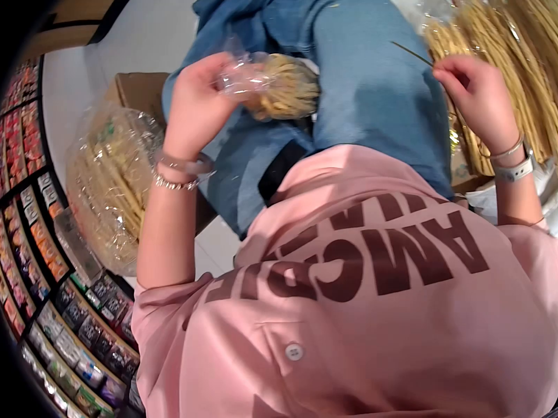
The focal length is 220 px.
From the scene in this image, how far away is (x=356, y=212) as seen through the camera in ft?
0.583

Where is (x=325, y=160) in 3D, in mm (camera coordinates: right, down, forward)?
(60, -65, 275)

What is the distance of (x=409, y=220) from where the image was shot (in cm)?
15.0

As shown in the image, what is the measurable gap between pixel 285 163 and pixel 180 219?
7.11 inches

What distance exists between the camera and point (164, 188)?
0.590 feet

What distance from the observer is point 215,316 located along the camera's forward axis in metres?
0.137

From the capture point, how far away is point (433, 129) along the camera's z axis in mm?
208

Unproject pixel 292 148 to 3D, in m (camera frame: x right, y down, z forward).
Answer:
(0.019, -0.097, 0.333)

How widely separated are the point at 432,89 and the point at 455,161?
261 millimetres

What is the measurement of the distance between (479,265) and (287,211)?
18.4 cm

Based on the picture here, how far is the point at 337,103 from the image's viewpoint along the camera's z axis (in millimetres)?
260

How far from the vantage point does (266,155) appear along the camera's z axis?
1.056 ft

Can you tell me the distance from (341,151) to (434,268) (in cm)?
20.3

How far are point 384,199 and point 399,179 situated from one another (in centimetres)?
8.2

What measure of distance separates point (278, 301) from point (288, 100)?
0.666 ft

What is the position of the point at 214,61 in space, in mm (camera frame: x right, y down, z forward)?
(-62, -126, 149)

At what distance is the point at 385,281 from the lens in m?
0.109

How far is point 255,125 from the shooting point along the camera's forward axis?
0.333 m

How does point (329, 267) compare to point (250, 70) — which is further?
point (250, 70)
